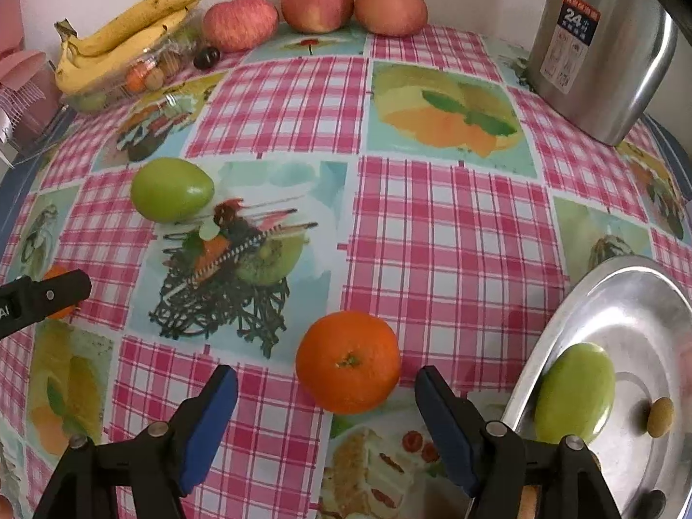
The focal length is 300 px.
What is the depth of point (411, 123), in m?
0.161
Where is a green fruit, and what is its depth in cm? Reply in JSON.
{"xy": [171, 188], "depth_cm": 13.4}
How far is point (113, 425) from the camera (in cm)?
12.7
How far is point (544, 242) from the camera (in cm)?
13.1
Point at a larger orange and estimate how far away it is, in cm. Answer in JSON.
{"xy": [348, 356], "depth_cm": 9.6}
